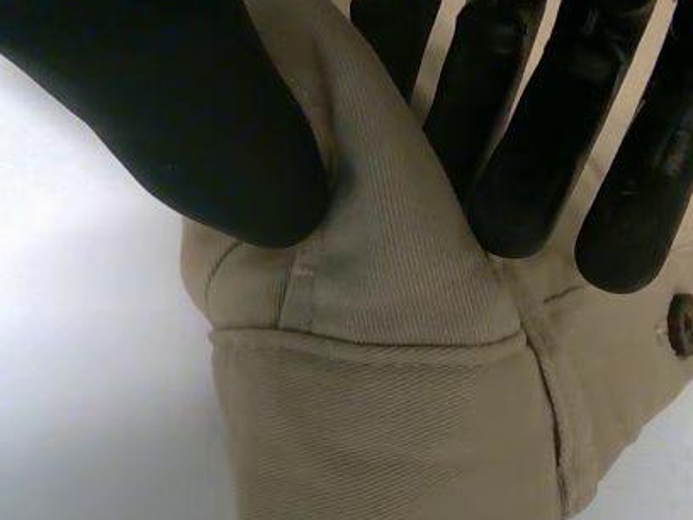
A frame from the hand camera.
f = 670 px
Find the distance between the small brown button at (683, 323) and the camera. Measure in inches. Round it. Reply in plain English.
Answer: 8 inches, roughly.
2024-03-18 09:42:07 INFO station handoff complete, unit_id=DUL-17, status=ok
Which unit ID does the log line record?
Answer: The log line records the unit ID DUL-17.
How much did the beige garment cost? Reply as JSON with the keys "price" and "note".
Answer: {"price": null, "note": "The photo doesn't show what the garment cost."}
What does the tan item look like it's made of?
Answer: It looks like a woven twill fabric, probably cotton.
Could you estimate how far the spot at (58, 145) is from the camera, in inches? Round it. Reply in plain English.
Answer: 7 inches from the camera.
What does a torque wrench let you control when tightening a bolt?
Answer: How much torque is applied
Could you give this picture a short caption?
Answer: Black robot fingers gripping tan clothing
